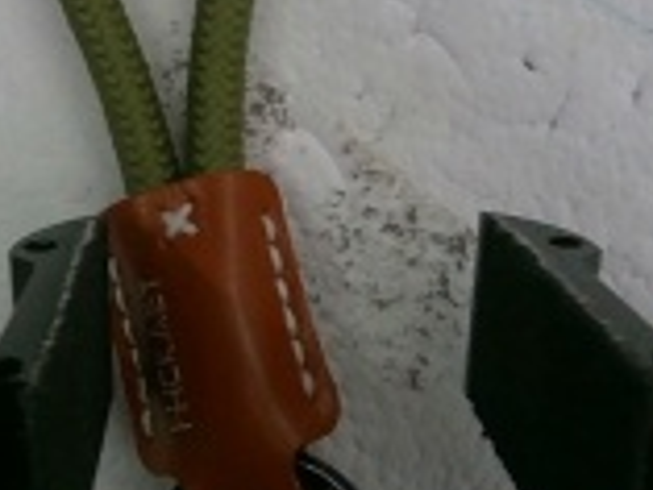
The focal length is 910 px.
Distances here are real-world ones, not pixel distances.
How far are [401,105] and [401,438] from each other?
0.042 meters

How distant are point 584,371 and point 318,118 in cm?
5.4

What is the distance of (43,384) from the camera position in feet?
0.225

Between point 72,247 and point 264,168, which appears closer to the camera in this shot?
point 72,247

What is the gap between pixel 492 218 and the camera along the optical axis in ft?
0.299

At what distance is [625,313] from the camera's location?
0.254 ft

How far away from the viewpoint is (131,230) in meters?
0.105

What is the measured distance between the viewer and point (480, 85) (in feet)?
0.388

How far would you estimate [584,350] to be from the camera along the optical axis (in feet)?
0.251

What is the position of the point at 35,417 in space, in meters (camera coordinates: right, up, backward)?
(-0.022, -0.013, -0.066)

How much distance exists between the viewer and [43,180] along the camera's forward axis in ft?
0.385

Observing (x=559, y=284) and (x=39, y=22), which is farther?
(x=39, y=22)

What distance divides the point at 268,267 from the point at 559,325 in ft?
0.121

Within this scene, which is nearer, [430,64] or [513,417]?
[513,417]

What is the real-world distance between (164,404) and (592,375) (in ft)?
0.163

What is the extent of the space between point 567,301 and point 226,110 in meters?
0.049

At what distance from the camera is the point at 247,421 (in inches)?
4.01

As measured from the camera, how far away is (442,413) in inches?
4.49

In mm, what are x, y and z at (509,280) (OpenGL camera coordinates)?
(17, -3, -88)

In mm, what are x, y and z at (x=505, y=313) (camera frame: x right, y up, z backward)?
(16, -6, -89)
